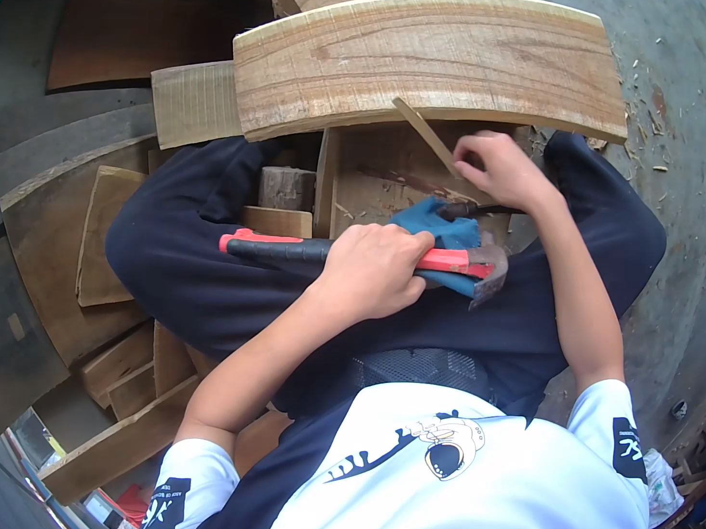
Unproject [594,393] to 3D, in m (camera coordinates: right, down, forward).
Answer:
(0.268, 0.143, 0.226)

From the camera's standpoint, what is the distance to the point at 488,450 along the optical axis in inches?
7.17

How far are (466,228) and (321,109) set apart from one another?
223mm

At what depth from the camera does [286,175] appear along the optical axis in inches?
20.51

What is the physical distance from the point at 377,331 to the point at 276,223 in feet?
0.953

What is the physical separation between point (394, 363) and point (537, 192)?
25.0 centimetres

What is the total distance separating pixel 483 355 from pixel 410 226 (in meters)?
0.195

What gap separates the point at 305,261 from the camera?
32.4 cm

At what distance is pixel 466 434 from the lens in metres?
0.196

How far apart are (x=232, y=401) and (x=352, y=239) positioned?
20.4 cm

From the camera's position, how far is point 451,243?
325 mm

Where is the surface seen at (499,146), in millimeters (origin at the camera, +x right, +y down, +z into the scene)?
(166, -135, 291)

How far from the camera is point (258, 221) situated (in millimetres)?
534

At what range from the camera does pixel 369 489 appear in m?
0.166

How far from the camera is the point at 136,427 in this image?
0.490 m

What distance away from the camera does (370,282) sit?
269 millimetres

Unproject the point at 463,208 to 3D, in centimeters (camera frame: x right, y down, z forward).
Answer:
(17.3, -8.8, 43.7)
